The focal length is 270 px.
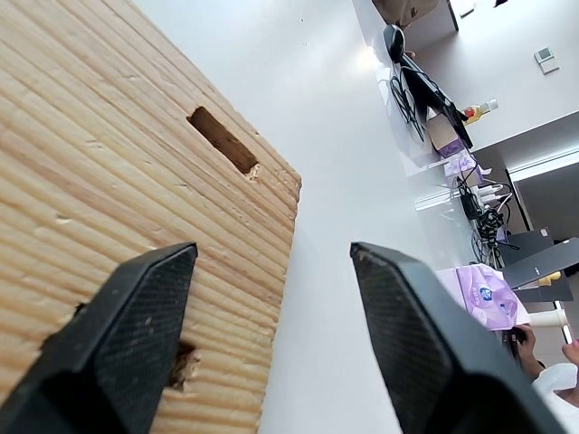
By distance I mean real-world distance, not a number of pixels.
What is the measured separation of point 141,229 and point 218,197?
0.034 metres

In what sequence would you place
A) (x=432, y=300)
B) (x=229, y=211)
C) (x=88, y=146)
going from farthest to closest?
(x=229, y=211), (x=88, y=146), (x=432, y=300)

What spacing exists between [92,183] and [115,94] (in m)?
0.034

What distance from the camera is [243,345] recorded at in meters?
0.106

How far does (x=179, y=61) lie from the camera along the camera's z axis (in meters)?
0.118

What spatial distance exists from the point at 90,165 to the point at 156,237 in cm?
2.9

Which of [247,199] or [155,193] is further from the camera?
[247,199]

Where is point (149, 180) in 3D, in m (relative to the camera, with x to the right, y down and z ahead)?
(-0.046, -0.018, 0.096)

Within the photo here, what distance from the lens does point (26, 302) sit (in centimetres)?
6.7

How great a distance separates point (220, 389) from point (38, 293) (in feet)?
0.202

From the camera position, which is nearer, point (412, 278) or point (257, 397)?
point (412, 278)

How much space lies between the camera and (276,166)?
148mm

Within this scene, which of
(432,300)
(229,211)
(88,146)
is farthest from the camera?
(229,211)

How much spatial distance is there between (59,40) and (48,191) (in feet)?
0.167

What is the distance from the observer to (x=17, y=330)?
6.5 cm

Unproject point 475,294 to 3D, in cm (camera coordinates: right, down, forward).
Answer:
(33.7, 10.7, 48.1)

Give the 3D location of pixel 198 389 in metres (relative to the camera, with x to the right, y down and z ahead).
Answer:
(-0.027, 0.051, 0.090)

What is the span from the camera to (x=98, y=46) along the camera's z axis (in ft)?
0.307

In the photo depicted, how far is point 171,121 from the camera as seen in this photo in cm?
10.7

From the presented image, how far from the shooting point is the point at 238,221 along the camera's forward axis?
12.0 centimetres

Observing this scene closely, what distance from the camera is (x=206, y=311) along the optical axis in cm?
9.9

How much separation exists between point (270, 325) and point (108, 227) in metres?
0.072
